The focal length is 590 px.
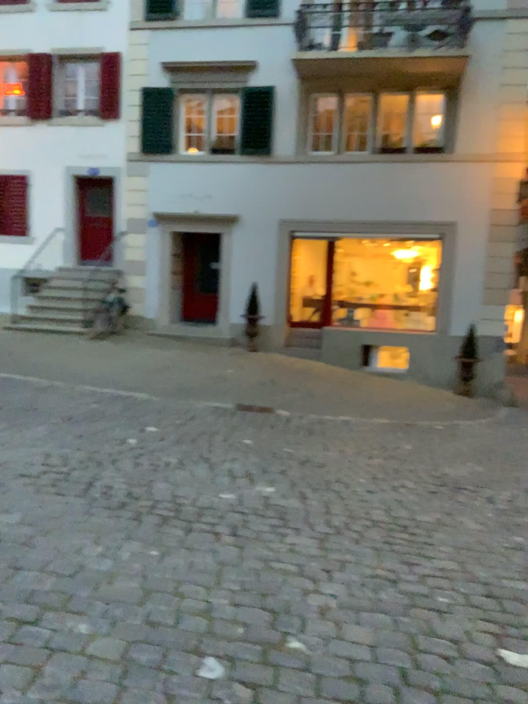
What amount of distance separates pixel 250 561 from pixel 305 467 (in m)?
1.91

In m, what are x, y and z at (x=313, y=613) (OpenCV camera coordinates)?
(0.22, 1.15, 2.50)

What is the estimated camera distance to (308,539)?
3297 mm

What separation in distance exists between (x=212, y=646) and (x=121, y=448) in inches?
106

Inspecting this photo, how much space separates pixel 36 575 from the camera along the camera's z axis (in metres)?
2.54

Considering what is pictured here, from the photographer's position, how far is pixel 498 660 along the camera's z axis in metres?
2.33

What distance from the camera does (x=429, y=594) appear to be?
110 inches

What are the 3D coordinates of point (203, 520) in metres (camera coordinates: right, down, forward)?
(-0.34, 1.02, 3.40)

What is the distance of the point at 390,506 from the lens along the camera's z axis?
13.3 ft

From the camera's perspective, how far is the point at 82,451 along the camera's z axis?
4477mm

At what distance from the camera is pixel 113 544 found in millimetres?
2910

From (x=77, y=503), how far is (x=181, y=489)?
0.73 metres

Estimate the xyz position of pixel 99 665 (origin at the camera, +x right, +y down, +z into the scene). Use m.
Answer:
(-0.56, 1.09, 1.99)

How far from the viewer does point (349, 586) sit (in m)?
2.79

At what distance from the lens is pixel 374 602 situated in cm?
266
